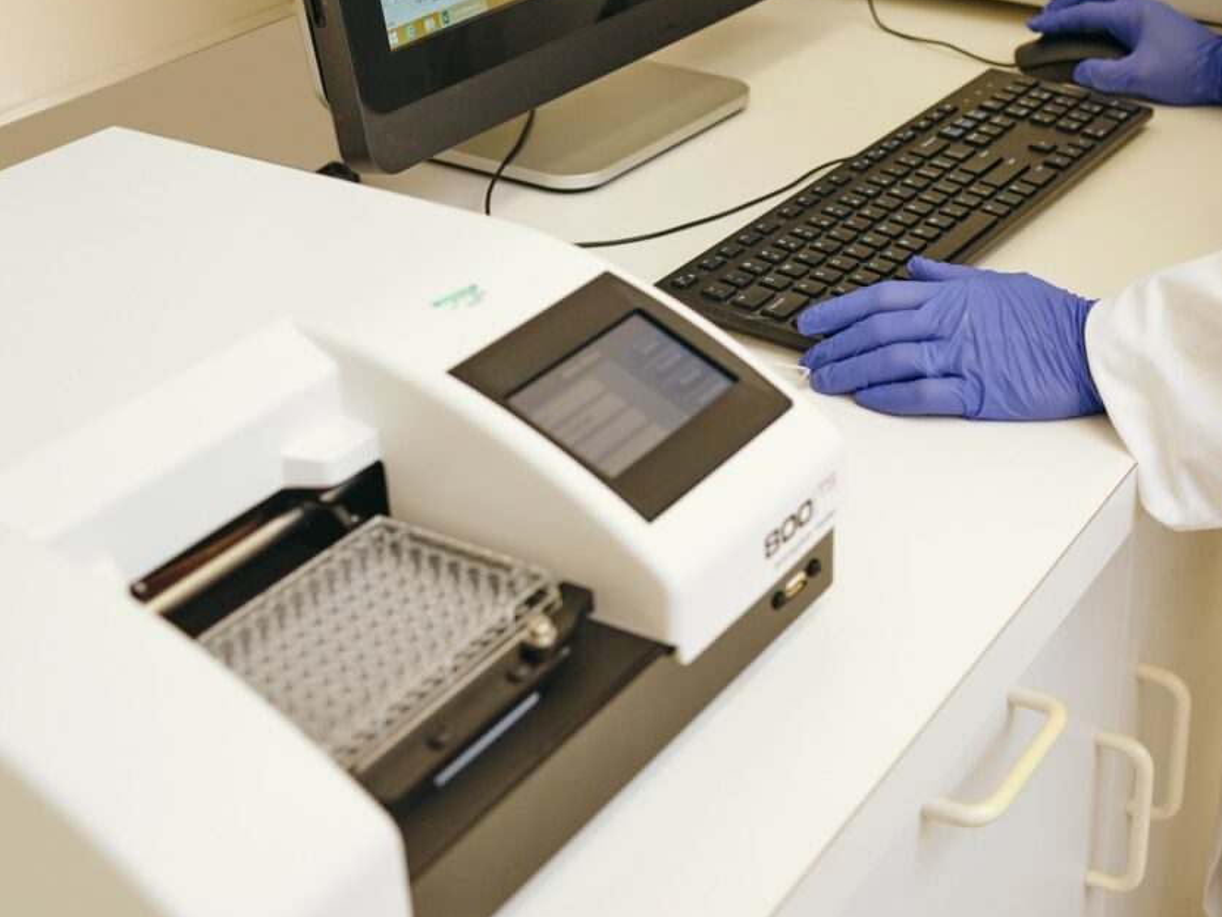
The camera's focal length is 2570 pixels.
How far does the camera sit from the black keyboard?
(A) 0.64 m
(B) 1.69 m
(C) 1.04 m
(B) 1.69 m
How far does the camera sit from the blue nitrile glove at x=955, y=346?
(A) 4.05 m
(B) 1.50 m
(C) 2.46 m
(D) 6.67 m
(B) 1.50 m
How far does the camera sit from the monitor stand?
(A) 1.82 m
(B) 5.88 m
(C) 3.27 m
(A) 1.82 m
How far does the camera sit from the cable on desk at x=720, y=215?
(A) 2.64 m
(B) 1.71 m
(B) 1.71 m
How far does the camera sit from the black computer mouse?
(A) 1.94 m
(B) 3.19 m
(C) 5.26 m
(A) 1.94 m
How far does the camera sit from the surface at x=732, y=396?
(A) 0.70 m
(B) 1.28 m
(B) 1.28 m
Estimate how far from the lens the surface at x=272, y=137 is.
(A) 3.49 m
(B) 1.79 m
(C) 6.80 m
(B) 1.79 m
